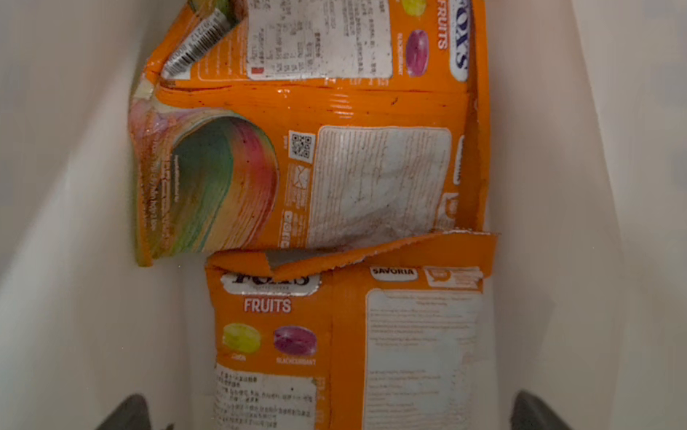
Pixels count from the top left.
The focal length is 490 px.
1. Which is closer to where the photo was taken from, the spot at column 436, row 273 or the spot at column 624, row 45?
the spot at column 624, row 45
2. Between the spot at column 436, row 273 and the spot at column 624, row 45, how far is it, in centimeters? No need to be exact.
12 cm
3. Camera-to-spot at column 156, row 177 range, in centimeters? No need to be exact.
20 cm
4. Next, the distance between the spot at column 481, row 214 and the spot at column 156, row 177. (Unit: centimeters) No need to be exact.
15 cm
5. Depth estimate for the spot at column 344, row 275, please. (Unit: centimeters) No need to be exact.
22 cm
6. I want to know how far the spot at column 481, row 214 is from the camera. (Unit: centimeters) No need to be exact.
23 cm
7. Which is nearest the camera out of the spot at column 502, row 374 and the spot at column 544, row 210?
the spot at column 544, row 210
